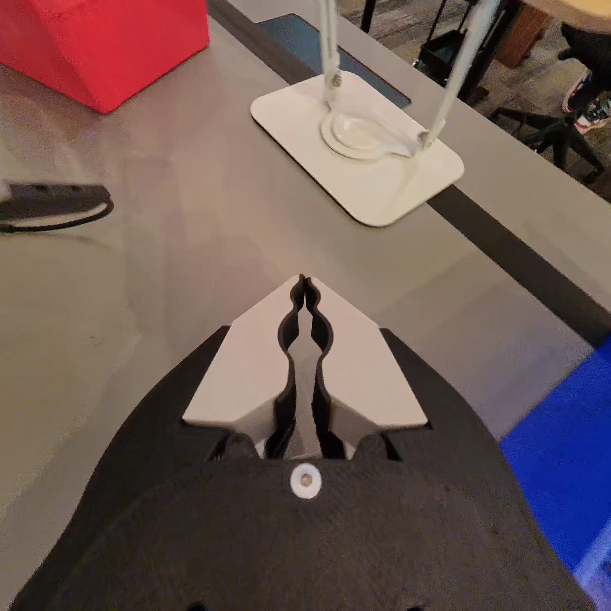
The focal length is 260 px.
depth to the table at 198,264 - 8.8 inches
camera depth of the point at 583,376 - 7.6 inches
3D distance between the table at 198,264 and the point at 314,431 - 6.5 inches
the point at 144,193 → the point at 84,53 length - 5.5 inches
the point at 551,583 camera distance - 1.6 inches
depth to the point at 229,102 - 12.1 inches
